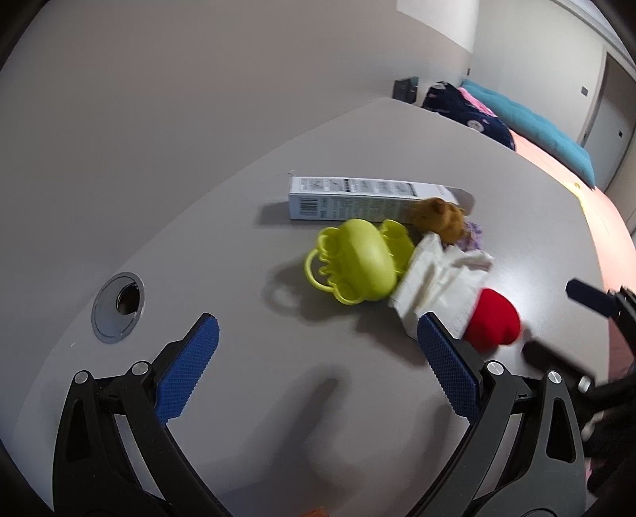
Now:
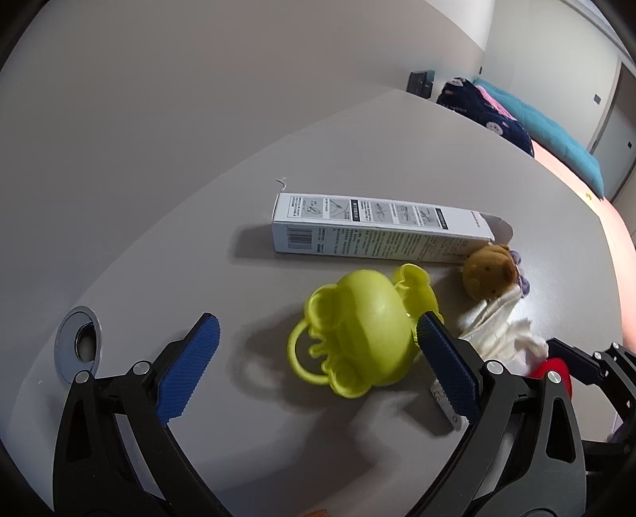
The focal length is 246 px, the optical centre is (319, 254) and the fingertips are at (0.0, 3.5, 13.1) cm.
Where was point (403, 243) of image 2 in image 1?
[383, 207]
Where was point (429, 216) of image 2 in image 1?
[402, 188]
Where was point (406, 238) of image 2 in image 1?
[385, 203]
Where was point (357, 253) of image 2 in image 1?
[351, 217]
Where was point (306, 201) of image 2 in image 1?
[311, 181]
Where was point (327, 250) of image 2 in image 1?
[328, 215]
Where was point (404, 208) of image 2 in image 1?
[383, 184]
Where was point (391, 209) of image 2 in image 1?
[373, 184]
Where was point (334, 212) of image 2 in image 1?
[332, 187]
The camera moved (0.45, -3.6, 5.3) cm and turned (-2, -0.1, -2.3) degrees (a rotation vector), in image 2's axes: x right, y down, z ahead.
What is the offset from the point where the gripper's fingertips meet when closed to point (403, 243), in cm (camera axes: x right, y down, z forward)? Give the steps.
Same point in image 1: (383, 207)
Lens distortion: small
Corrected for the turn = (383, 207) rotated by (2, 0.1, 2.3) degrees = (386, 201)
Parallax in y = 201 - 243 = -42 px
Pixels from centre = 201 - 254 = -53 px
Depth = (focal length · move down - pixels from centre · move ahead) / parallax = (246 · (-3.6) - (-53) · 5.3) / (-42) = (-885.6 - (-280.9)) / (-42) = -604.7 / (-42) = 14.4 cm
Right of the camera ≈ 5.1 cm
Down from the camera ≈ -0.6 cm
From the fingertips = (right, down, depth) - fingertips = (5.1, -0.6, 14.4) - (0.0, 3.5, 13.1) = (5.1, -4.1, 1.3) cm
Would the fingertips close on that exact spot? no
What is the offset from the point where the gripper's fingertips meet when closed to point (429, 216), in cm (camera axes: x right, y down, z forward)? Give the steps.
Same point in image 1: (402, 188)
Lens distortion: small
Corrected for the turn = (402, 188) rotated by (2, 0.1, 2.3) degrees = (406, 182)
Parallax in y = 182 - 216 = -34 px
Pixels from centre = 182 - 254 = -72 px
Depth = (focal length · move down - pixels from centre · move ahead) / parallax = (246 · (-3.6) - (-72) · 5.3) / (-34) = (-885.6 - (-381.6)) / (-34) = -504 / (-34) = 14.8 cm
Right of the camera ≈ 7.1 cm
Down from the camera ≈ -2.4 cm
From the fingertips = (right, down, depth) - fingertips = (7.1, -2.4, 14.8) - (0.0, 3.5, 13.1) = (7.1, -5.9, 1.7) cm
Would the fingertips close on that exact spot? no
